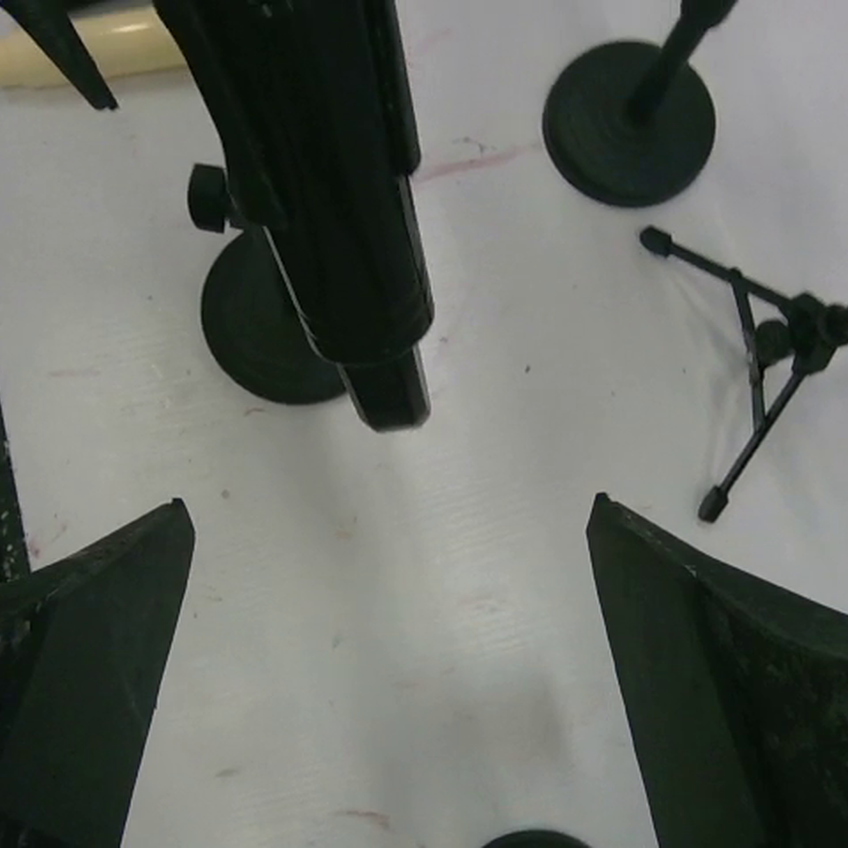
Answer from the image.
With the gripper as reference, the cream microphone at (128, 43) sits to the left.
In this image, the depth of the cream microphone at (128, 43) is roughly 0.408 meters.
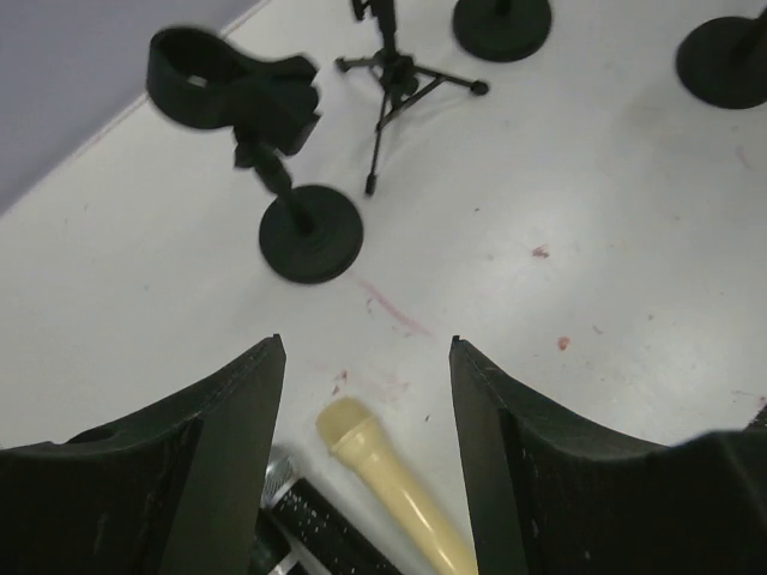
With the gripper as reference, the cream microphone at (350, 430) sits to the left.
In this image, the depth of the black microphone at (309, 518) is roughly 0.388 meters.
